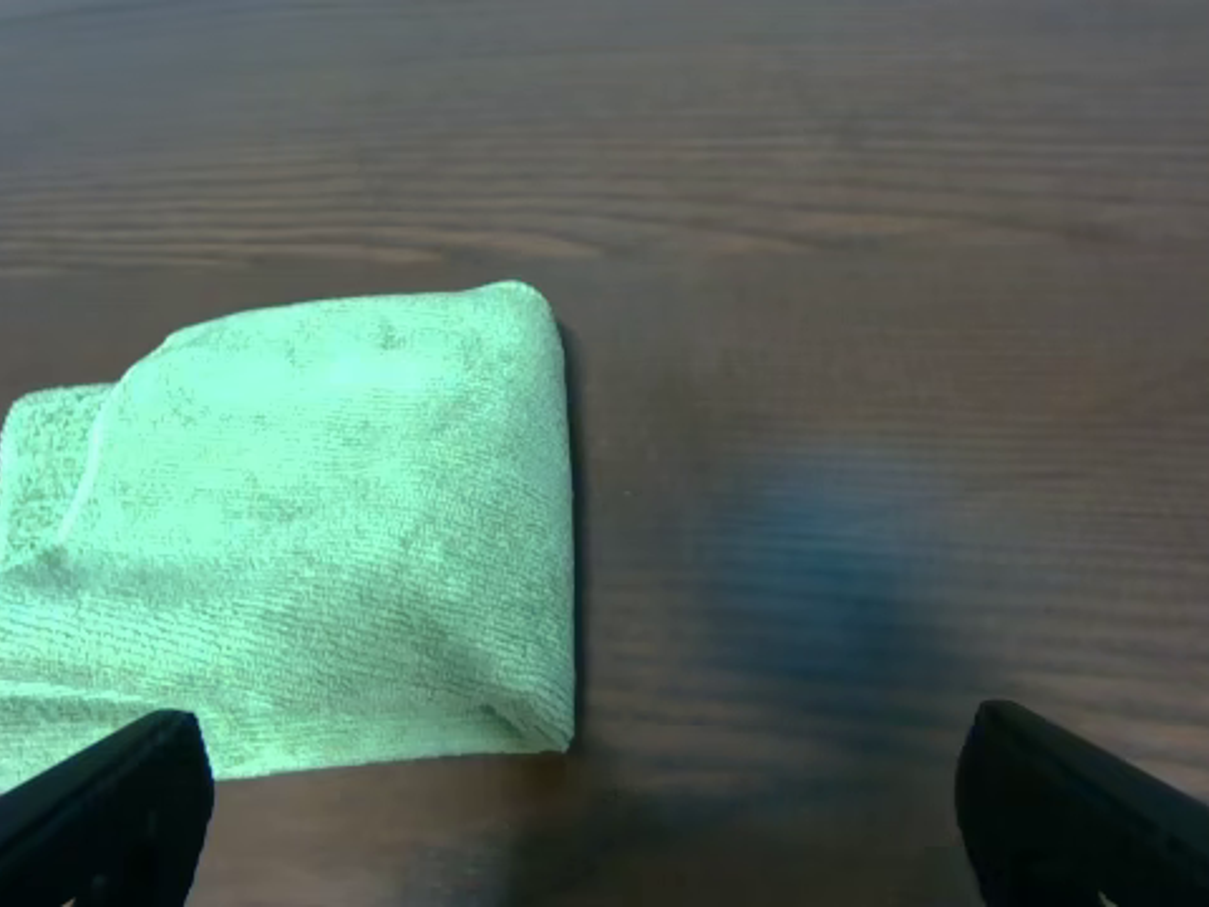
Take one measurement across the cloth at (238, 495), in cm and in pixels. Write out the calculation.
Actual size ≈ 12.6 cm
Opposite edges: (224, 318), (262, 775)
Size in the image = √((262 - 224)² + (775 - 318)²) = 459 px
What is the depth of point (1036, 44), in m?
0.347
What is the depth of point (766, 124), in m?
0.334
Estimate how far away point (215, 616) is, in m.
0.181
